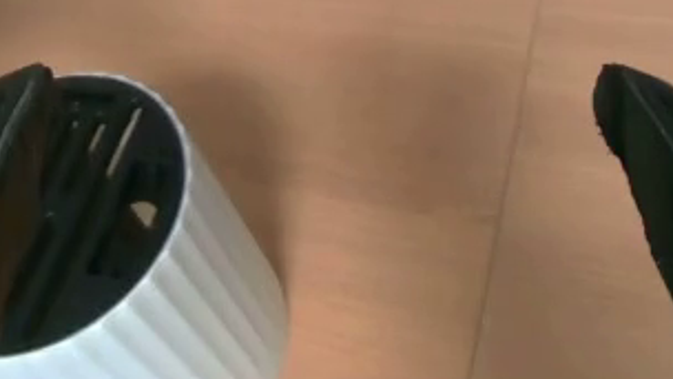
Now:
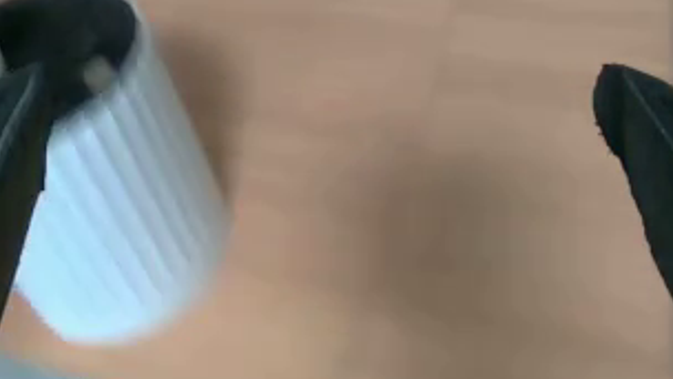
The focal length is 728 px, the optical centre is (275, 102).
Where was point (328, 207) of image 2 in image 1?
[402, 300]
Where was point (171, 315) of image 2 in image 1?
out of view
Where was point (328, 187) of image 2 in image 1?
[400, 274]
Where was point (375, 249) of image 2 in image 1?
[463, 360]
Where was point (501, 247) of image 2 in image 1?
[618, 360]
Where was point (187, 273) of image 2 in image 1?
out of view
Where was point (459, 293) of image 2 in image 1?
out of view
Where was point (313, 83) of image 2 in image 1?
[371, 132]
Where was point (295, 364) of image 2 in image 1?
out of view
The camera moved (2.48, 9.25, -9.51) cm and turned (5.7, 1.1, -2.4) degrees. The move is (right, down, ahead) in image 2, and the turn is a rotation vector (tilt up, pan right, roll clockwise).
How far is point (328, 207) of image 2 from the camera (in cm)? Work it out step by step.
Match in image 1: (402, 300)
Lens distortion: small
Corrected for the turn = (402, 300) rotated by (-5.7, -1.1, 2.4) degrees = (381, 385)
Shift in y = 385 - 207 = 178 px
Pixels from centre = 385 - 102 = 283 px
Depth = (focal length × move down - pixels from centre × move ahead) / shift = (728 × 9.25 - 283 × (-9.51)) / 178 = (6734 - (-2691.33)) / 178 = 9425.33 / 178 = 53.0 cm
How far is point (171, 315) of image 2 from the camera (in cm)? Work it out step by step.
Match in image 1: out of view, so can't triangulate
Depth by eye ≈ 49.2 cm
